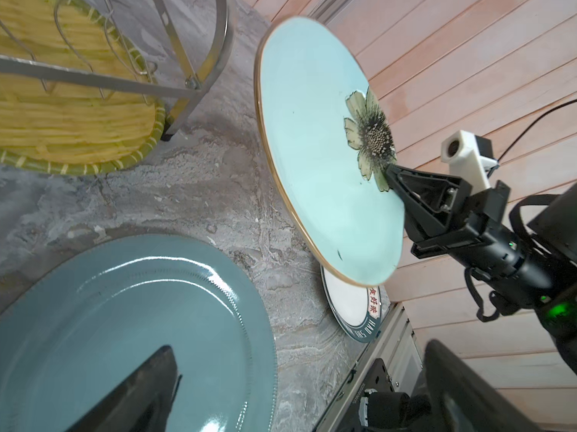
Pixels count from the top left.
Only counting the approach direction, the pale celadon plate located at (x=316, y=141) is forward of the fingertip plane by 144 millimetres.
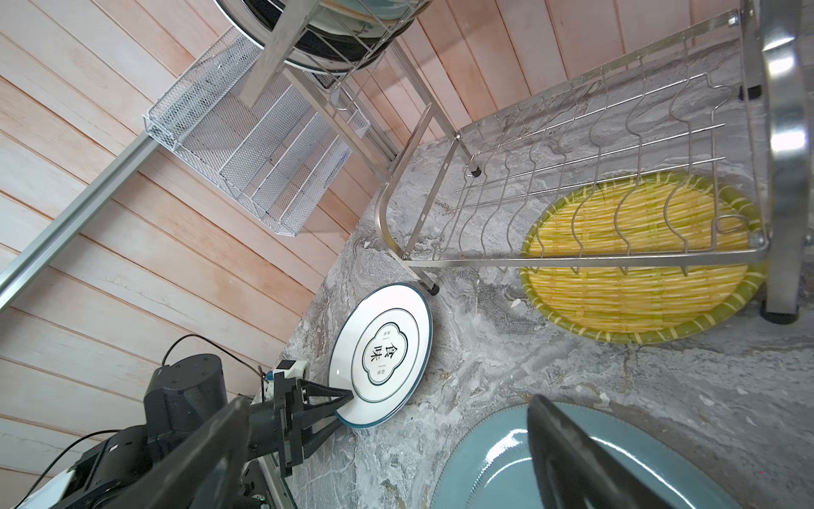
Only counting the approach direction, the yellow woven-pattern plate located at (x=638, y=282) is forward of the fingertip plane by 150 millimetres.
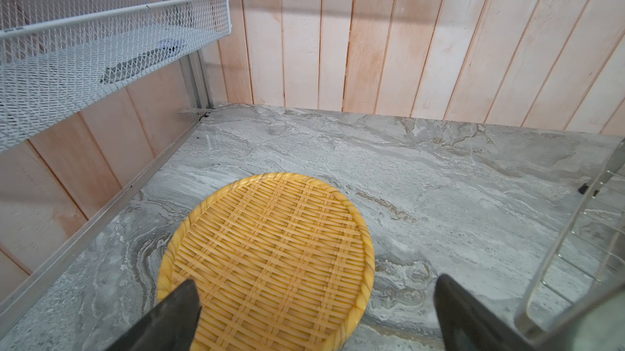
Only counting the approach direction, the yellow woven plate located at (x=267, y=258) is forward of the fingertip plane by 93 millimetres.
